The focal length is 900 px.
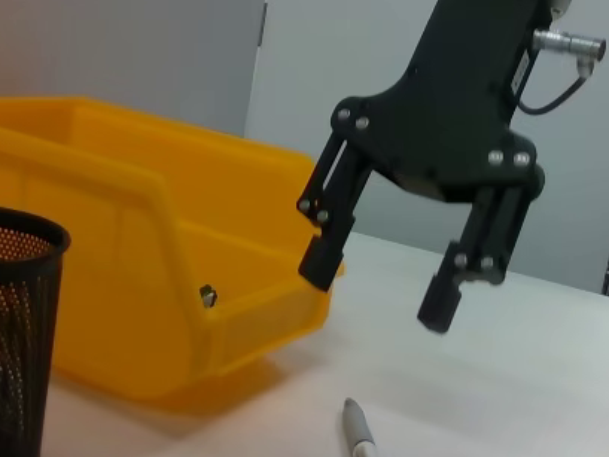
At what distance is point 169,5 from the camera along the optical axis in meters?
0.74

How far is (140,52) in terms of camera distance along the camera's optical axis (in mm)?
722

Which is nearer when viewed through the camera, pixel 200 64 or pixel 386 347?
pixel 386 347

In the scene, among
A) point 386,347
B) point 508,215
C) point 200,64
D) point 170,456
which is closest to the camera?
point 508,215

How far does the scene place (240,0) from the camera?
33.58 inches

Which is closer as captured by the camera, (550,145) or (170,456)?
(170,456)

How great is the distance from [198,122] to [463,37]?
0.49 m

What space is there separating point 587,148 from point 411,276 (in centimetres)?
25.9

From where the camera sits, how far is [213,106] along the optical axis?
2.812 feet

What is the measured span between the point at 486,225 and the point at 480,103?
5.1 centimetres

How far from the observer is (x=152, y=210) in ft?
1.40

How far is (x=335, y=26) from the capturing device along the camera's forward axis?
892 millimetres

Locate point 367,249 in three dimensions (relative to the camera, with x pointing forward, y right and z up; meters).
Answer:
(0.825, 0.057, -0.019)

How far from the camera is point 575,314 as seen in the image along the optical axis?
72.5cm

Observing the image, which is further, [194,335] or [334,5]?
[334,5]

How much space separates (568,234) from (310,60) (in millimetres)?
315

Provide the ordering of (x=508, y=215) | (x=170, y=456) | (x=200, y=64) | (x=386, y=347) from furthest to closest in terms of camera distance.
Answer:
1. (x=200, y=64)
2. (x=386, y=347)
3. (x=170, y=456)
4. (x=508, y=215)

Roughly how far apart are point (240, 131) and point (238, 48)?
0.297 ft

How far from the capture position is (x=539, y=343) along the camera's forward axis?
2.128ft

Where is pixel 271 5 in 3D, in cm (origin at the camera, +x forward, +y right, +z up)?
(90.0, -3.3, 22.3)

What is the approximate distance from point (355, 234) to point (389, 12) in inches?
8.72

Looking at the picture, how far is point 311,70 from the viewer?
2.971ft

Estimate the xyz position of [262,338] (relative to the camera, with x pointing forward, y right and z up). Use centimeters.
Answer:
(47.5, -2.1, -5.7)
